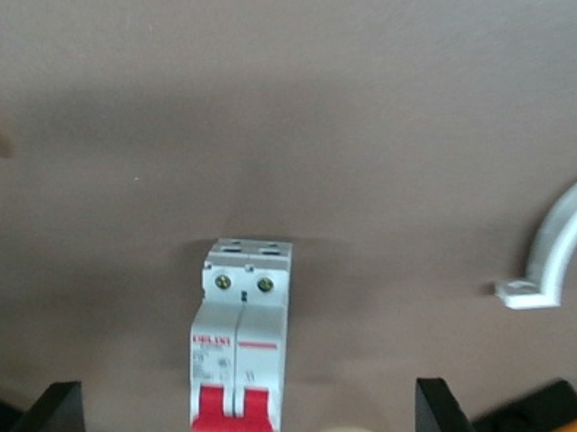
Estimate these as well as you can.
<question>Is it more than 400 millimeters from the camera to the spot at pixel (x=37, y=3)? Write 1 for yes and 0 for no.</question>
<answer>0</answer>
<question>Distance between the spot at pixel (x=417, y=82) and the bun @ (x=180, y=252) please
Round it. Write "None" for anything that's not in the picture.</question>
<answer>None</answer>
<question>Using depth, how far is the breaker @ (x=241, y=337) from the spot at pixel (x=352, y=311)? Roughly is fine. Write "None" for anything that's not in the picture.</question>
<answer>Somewhere around 77 millimeters.</answer>
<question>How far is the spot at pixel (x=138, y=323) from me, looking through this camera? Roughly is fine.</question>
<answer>Looks like 286 millimeters.</answer>
